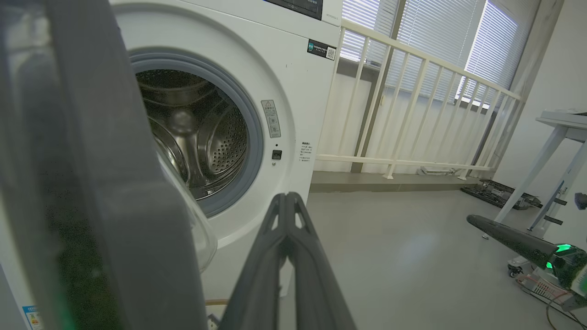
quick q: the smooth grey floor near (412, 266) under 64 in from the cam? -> yes
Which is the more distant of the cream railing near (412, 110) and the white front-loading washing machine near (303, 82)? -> the cream railing
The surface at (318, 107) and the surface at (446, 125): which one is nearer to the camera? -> the surface at (318, 107)
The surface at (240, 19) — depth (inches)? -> 15.2 in
